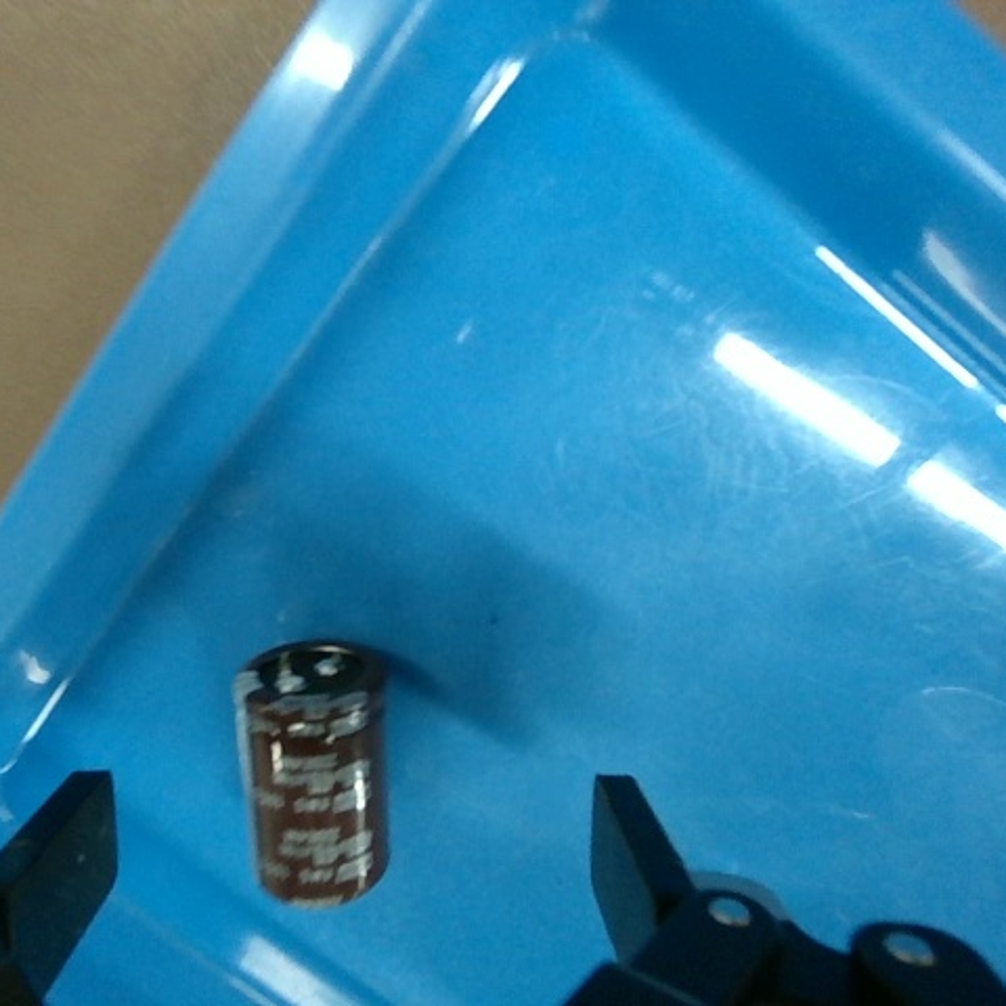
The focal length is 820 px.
To fit around the dark brown electrolytic capacitor, the fingers should spread 2.7 cm.
Based on the photo, the length of the dark brown electrolytic capacitor is estimated at 5.1 cm.
Looking through the camera, the dark brown electrolytic capacitor is about 14.9 cm away.
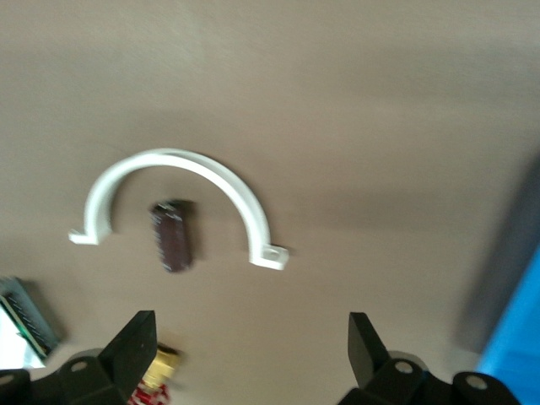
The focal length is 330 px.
To fit around the brown capacitor, the fingers should spread 2.7 cm.
Based on the photo, the length of the brown capacitor is estimated at 6.4 cm.
Looking through the camera, the brown capacitor is about 28.3 cm away.
